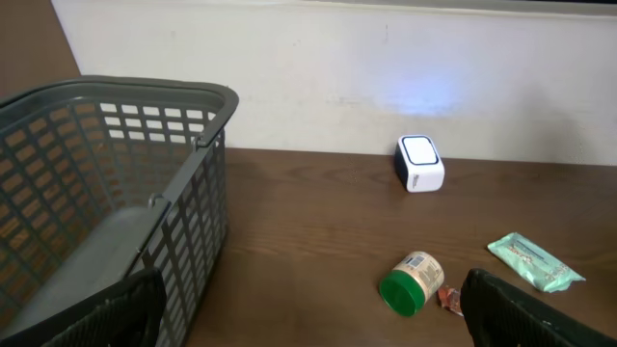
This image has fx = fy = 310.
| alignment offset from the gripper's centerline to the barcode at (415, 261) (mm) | right 162, down 262 |
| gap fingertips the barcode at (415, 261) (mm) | 434 |
